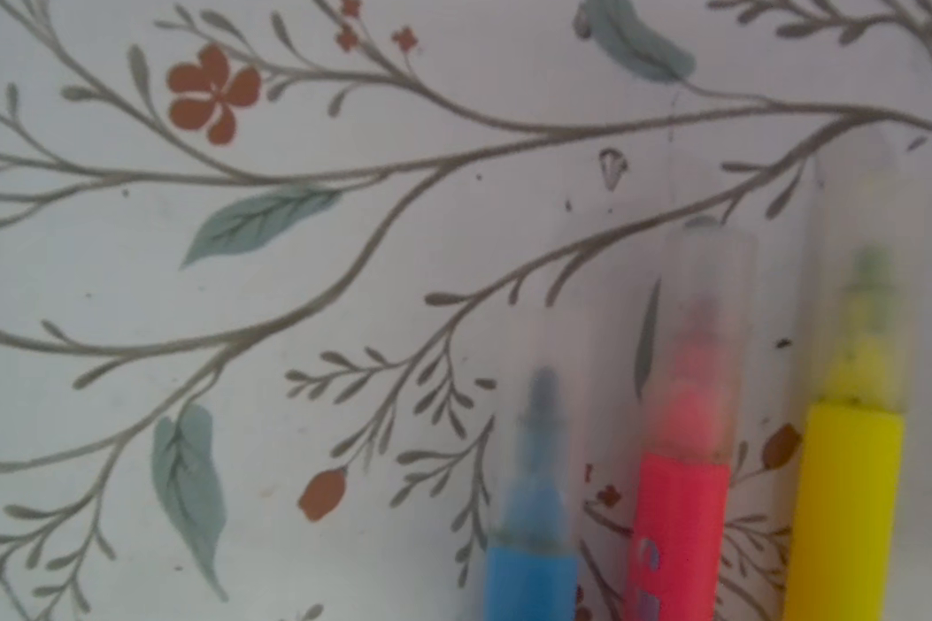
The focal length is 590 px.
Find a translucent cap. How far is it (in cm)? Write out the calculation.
Pixel: (701, 297)
Endpoints: (683, 461), (714, 221)
Span in pixels = √((714 − 683)² + (461 − 221)²) = 242 px
Physical span ≈ 4.1 cm
Depth = focal length × physical span ÷ span in pixels = 590 × 4.1 ÷ 242 = 10.0 cm
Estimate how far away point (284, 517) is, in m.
0.109
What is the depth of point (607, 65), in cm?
10.5
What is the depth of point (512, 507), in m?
0.107
